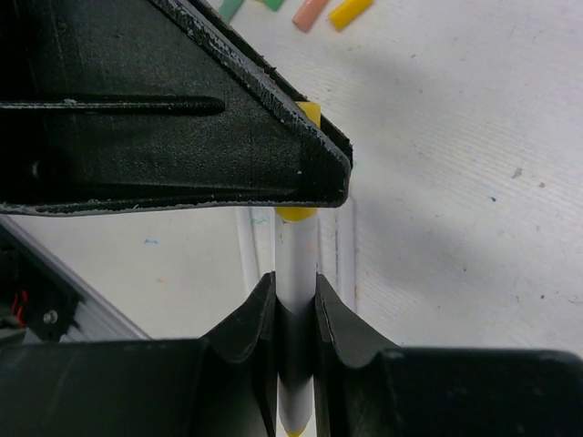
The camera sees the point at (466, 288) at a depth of 23cm.
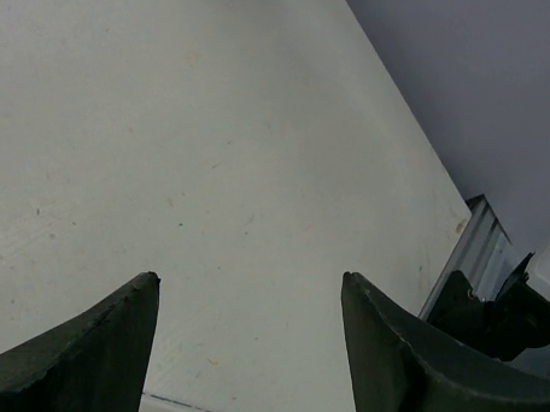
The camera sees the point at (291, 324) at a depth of 42cm.
